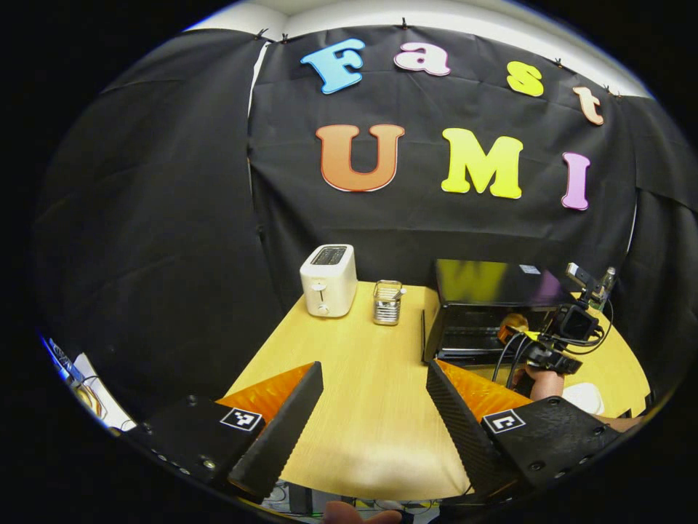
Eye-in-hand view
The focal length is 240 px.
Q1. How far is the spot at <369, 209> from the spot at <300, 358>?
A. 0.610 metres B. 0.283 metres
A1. A

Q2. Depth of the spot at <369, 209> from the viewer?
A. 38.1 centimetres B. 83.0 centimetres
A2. B

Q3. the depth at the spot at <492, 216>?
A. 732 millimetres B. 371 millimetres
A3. A

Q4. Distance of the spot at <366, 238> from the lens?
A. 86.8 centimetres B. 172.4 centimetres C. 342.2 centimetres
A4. A

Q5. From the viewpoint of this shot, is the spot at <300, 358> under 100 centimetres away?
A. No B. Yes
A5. B

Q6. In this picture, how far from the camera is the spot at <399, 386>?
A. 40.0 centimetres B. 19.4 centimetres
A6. A

